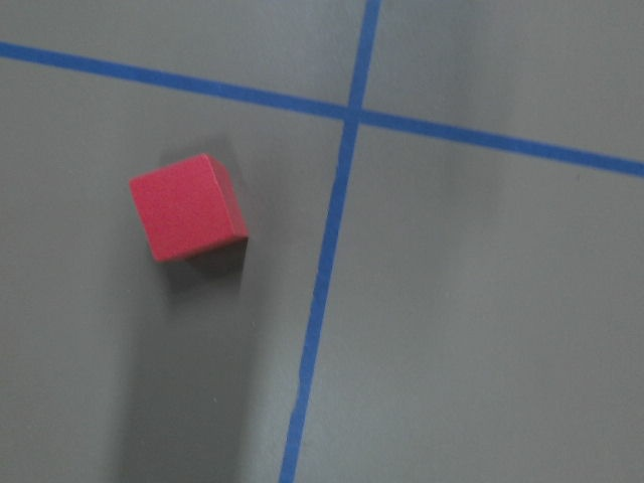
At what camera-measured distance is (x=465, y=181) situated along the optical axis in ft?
1.06

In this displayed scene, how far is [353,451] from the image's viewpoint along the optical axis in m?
0.33

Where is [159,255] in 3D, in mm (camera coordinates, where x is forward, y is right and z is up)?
(271, -95, -9)

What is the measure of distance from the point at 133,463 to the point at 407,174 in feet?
0.91

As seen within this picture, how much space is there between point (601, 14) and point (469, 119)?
0.12 m

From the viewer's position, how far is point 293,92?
321 millimetres

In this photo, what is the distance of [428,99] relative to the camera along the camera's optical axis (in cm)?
32.2

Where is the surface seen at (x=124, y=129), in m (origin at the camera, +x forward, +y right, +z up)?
(0.321, -0.137, 0.076)

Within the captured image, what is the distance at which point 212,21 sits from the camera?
0.32 m

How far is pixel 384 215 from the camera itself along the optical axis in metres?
0.32

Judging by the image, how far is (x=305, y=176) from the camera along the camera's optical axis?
1.058 ft

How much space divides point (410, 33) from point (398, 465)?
30.2 centimetres

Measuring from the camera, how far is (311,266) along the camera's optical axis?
0.32 m

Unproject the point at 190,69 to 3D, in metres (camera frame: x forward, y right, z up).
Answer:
(0.320, -0.091, 0.117)

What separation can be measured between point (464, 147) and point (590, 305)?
5.60 inches

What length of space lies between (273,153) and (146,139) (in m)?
0.09

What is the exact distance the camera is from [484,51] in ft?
1.06

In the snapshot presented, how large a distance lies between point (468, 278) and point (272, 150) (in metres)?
0.16
